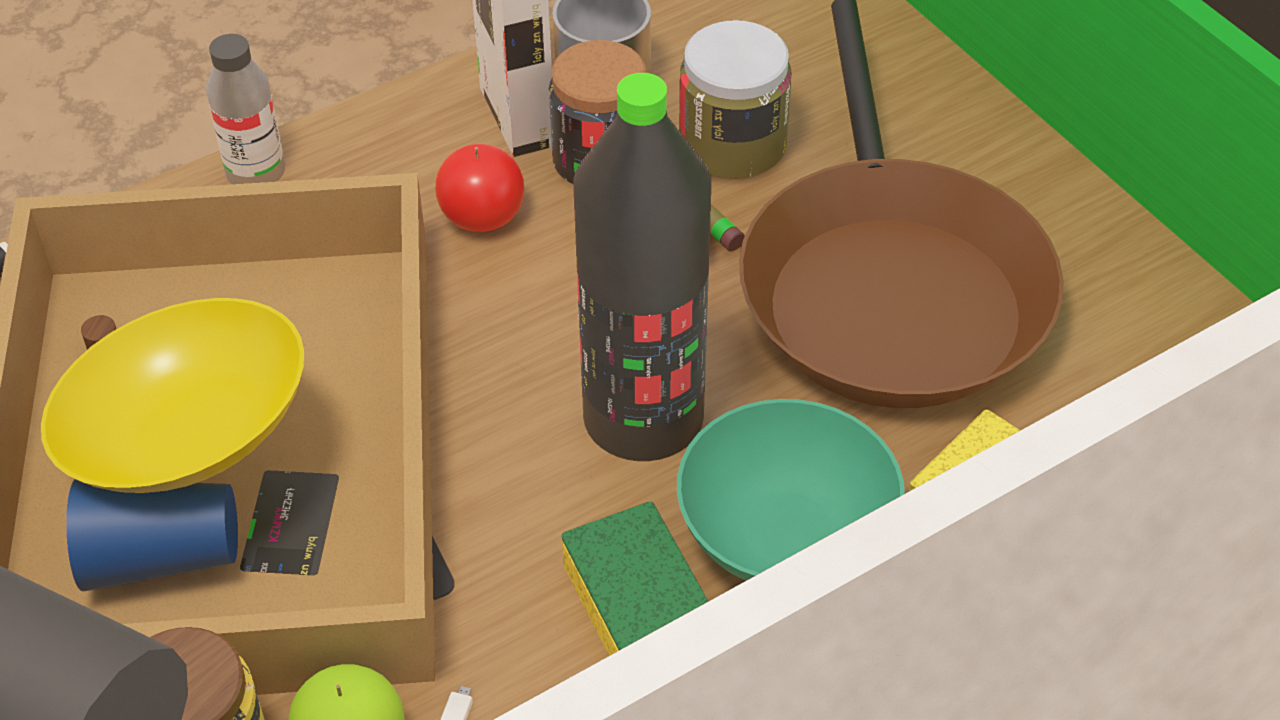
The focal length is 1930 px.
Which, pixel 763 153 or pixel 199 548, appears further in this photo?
pixel 763 153

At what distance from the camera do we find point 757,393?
4.632ft

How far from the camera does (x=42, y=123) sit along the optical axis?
8.764 ft

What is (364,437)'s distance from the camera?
1.38 meters

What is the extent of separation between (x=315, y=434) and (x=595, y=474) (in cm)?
20.5

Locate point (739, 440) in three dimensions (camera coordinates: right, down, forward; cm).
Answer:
(7.0, 5.6, 134.6)

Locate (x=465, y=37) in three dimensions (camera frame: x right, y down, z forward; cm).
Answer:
(-25.3, -46.7, 278.7)

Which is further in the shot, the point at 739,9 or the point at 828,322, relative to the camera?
the point at 739,9

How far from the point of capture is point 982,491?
72.0 cm

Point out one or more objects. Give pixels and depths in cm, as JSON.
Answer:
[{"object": "bottle", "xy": [243, 114], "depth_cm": 149.2}, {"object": "card", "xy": [290, 523], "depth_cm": 133.3}]

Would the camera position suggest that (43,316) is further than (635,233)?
Yes

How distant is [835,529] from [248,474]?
415 mm

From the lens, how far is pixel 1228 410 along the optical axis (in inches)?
31.02

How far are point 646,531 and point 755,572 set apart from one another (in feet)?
0.27

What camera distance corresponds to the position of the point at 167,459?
1.29 metres

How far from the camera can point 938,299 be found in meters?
1.47

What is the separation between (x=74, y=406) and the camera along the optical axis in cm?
131.7

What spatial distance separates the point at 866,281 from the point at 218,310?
0.49 meters
